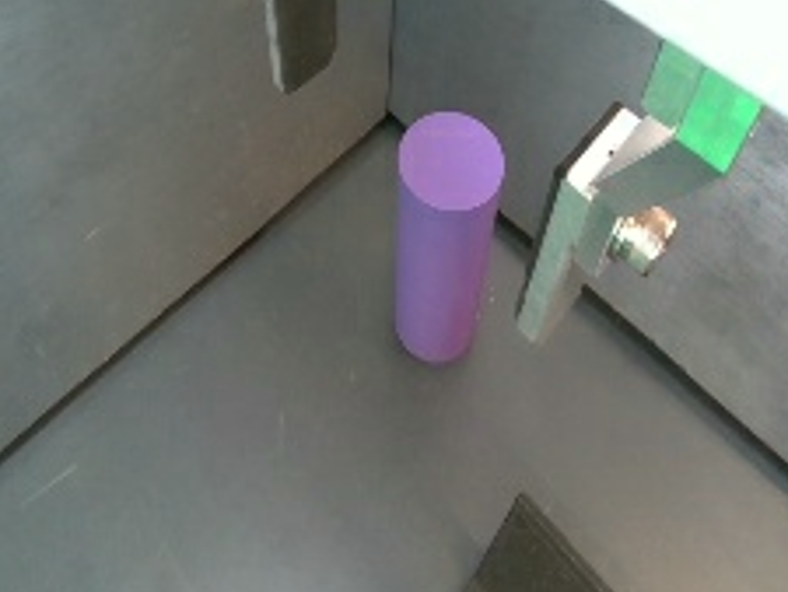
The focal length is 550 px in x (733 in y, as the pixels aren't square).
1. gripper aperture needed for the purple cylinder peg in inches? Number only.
1.7
